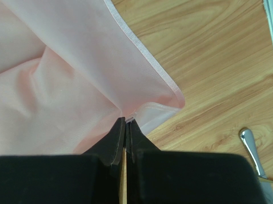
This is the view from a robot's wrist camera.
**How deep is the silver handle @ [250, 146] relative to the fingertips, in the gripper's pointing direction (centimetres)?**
3.4 cm.

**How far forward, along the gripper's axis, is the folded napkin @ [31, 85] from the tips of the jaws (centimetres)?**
4.9 cm.

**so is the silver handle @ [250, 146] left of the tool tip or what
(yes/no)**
No.

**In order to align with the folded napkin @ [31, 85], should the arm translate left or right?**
Left.

